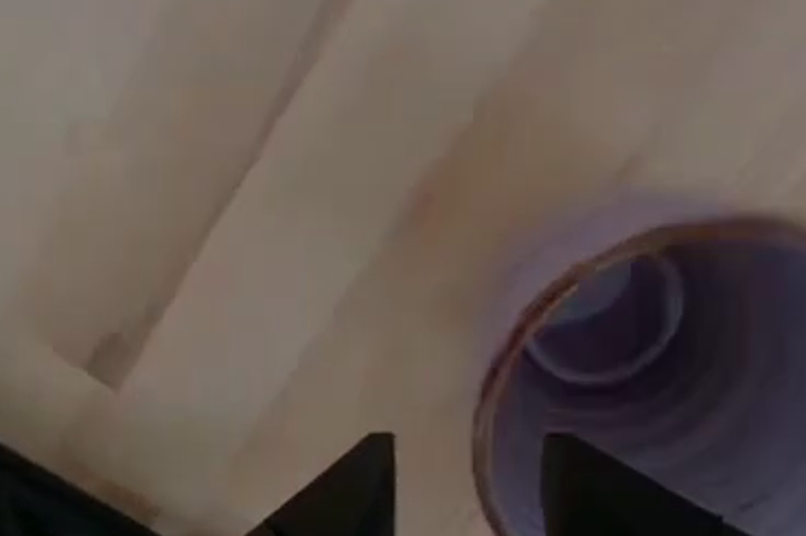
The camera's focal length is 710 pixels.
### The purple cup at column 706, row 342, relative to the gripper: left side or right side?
right

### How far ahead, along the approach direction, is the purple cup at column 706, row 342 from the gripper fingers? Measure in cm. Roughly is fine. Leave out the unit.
12

